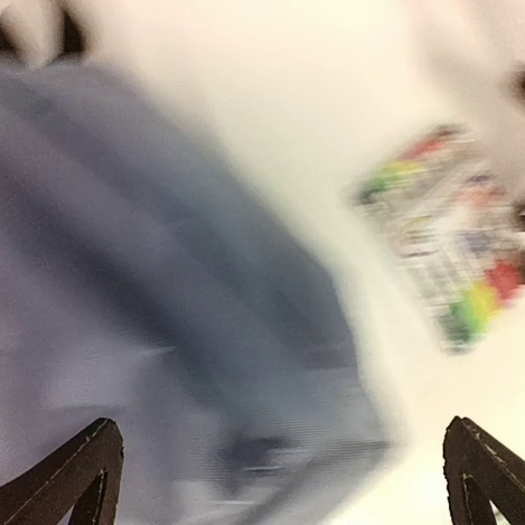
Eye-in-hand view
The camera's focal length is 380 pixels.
Prompt: Where does the bag @ 108,269 sit, left or right, with respect to the gripper?
[a] left
[b] right
Response: a

Prompt: In gripper-forward terms, how far away is the bag @ 108,269 from the tips?
[a] 12.5cm
[b] 21.6cm
[c] 37.3cm
Response: a

